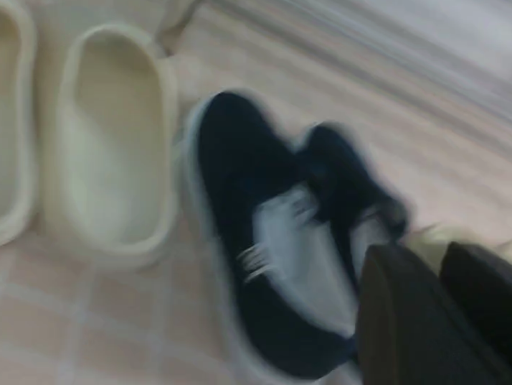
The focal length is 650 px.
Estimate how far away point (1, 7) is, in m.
0.419
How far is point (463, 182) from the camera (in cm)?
71.6
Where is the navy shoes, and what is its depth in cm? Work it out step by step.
Location: (246, 155)
Endpoints: (208, 255), (398, 199)
Size in the image = √((398 − 208)² + (255 − 199)²) = 198 px
Physical size ≈ 14.6 cm
Distance from the camera = focal length × physical size / size in the image = 650 × 14.6 / 198 = 47.9 cm
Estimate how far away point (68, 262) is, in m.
0.403
